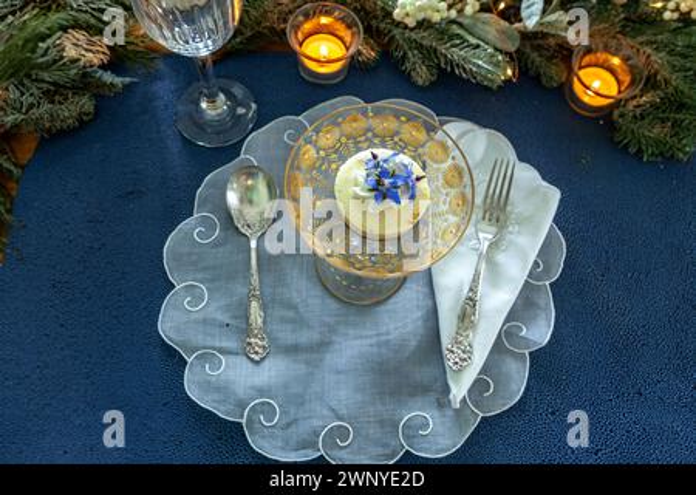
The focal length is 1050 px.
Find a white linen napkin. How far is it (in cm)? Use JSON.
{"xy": [500, 256], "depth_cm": 89.3}
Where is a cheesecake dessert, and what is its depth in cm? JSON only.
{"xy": [381, 192], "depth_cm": 87.1}
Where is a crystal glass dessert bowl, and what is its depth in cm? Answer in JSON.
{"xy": [378, 197], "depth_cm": 87.1}
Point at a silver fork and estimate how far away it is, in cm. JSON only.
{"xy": [484, 240], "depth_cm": 89.2}
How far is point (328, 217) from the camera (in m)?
0.89
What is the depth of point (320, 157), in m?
0.91
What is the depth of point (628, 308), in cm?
90.5
